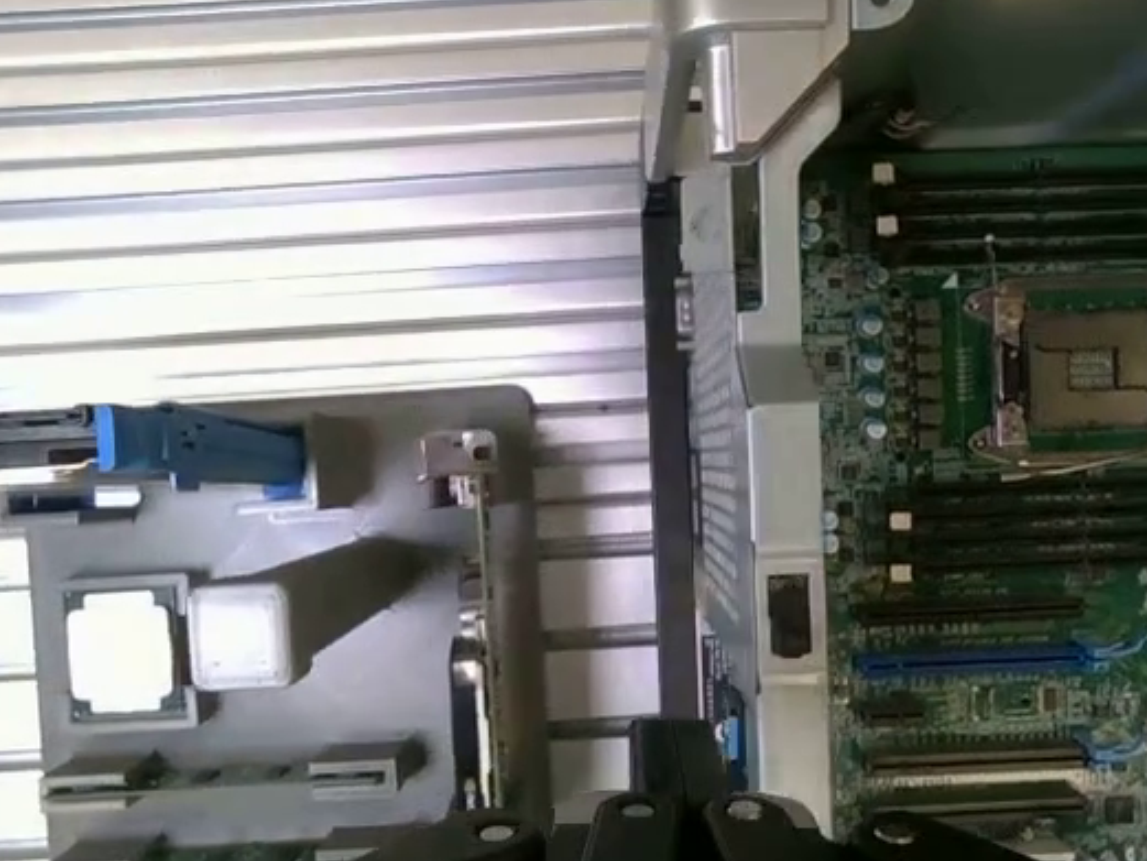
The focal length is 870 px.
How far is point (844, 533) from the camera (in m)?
0.353
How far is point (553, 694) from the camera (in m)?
0.377
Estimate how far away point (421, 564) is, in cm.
36.7
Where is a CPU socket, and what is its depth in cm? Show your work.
Position in the image: (1104, 357)
Edges: (1092, 275), (1096, 451)
Size in the image = √((1096 − 1092)² + (451 − 275)²) = 176 px
Real size ≈ 7.2 cm
Depth = focal length × real size ÷ size in the image = 870 × 7.2 ÷ 176 = 35.6 cm
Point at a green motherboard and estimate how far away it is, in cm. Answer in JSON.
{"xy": [1060, 340], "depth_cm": 34.9}
